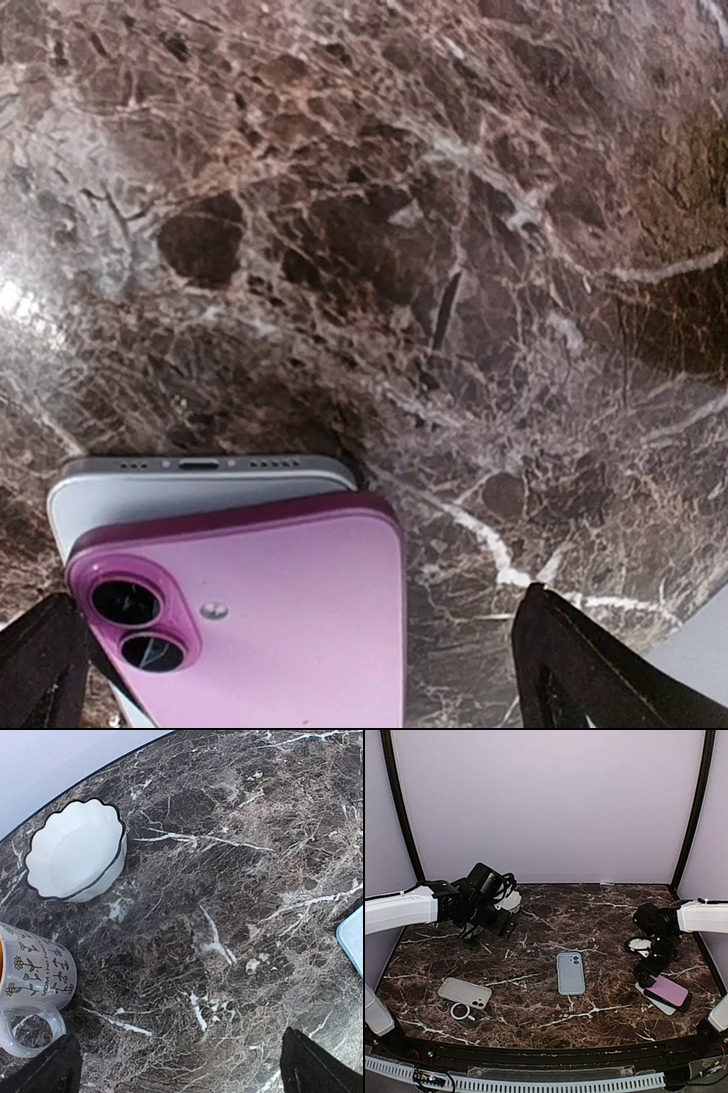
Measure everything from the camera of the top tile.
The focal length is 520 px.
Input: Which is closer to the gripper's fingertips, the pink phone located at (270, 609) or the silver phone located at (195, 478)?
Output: The pink phone is closer.
